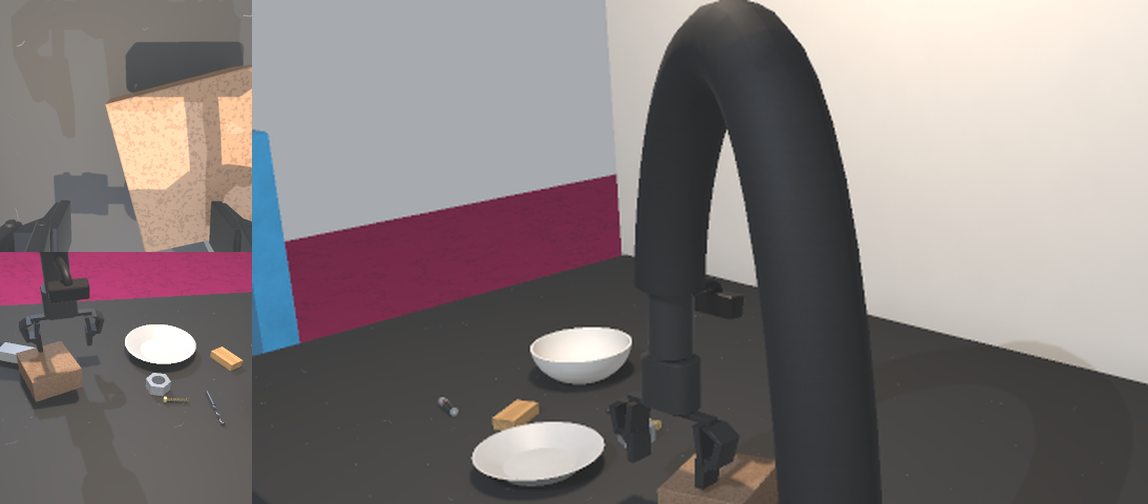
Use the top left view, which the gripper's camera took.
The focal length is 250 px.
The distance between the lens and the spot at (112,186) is 7.7 in.
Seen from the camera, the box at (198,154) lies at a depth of 5.8 in.
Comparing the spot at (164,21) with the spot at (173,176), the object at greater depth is the spot at (164,21).
